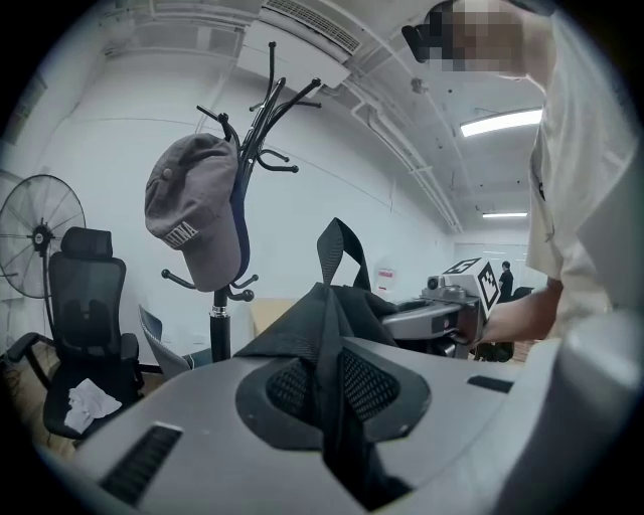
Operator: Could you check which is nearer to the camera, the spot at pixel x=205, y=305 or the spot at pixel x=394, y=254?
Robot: the spot at pixel x=205, y=305
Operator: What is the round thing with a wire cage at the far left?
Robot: An electric fan
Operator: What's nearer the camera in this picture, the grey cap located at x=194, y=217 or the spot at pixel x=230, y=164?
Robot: the grey cap located at x=194, y=217
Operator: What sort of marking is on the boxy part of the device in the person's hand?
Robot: It has bold black-and-white square markers on its faces.
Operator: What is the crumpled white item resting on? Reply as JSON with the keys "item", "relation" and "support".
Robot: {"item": "crumpled white cloth", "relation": "on", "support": "seat of the black office chair"}
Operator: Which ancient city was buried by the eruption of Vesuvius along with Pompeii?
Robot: Herculaneum
